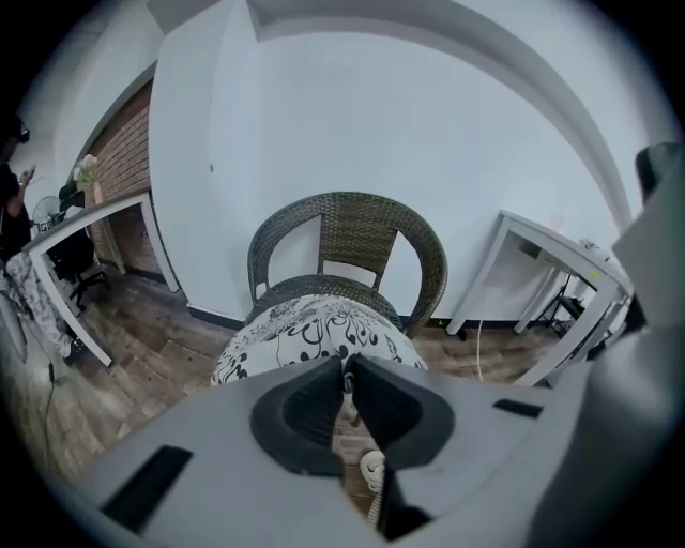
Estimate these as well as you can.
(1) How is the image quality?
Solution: The image is slightly soft, with strong fisheye distortion and dark corners.
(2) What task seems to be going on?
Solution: moving the gripper toward the patterned fabric
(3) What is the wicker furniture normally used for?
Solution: sitting on
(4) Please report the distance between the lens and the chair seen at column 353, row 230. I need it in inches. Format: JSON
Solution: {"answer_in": 22.4}
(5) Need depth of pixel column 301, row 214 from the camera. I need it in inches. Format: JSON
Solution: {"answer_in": 21.1}
